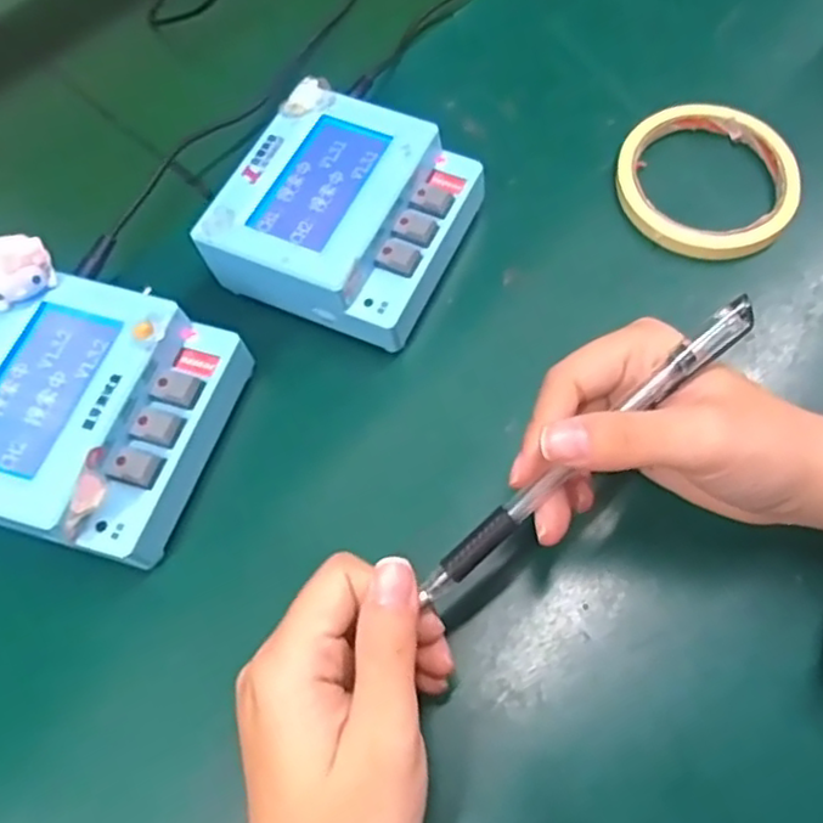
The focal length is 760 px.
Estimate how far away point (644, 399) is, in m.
0.255
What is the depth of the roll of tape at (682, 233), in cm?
39.7
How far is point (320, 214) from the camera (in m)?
0.339
